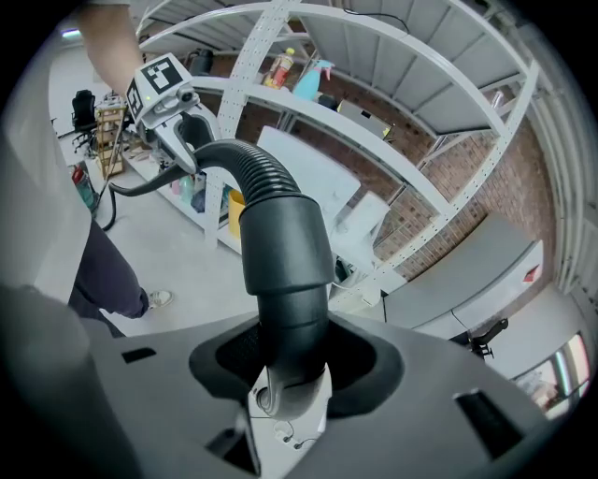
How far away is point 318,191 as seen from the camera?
1.789 feet

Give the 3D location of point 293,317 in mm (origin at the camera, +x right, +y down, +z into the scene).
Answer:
(-3, 45, 78)

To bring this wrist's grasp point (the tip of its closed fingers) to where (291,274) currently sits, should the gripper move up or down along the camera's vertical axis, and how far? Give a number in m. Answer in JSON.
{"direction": "up", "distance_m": 0.035}

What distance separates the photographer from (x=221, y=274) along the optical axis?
872 millimetres

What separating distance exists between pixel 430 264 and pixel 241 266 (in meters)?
1.750

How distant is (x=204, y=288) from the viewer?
0.759 m

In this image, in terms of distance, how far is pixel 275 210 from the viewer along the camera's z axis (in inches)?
3.23

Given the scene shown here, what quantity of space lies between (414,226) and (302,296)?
1379 millimetres

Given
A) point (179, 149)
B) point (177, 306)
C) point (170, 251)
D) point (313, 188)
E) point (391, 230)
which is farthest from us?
point (391, 230)

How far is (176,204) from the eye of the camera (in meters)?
0.877

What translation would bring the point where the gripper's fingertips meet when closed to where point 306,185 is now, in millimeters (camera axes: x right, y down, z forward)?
(38, -279, 441)

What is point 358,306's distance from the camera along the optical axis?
0.867 metres

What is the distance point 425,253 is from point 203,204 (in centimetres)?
194.1

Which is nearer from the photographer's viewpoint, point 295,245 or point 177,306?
point 295,245

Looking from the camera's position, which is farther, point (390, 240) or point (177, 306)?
point (390, 240)

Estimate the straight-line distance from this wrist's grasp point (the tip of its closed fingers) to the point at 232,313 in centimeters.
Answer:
84.7

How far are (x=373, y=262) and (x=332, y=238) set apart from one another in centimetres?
24.0

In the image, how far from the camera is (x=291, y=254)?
0.079 meters

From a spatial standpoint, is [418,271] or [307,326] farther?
[418,271]

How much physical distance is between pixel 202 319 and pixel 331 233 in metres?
0.848

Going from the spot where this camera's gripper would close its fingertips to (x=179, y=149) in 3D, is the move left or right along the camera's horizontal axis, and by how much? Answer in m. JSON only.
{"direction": "left", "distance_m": 0.162}

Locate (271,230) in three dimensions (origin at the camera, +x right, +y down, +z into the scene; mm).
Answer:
(-16, -6, 81)

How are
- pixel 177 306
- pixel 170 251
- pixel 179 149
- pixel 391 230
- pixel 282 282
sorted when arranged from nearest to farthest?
pixel 282 282, pixel 179 149, pixel 177 306, pixel 170 251, pixel 391 230

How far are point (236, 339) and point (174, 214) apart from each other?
1364 mm

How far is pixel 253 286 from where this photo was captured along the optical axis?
83 mm

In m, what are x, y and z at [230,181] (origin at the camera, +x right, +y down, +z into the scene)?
(-0.348, -0.302, 0.641)

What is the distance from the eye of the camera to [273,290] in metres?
0.077
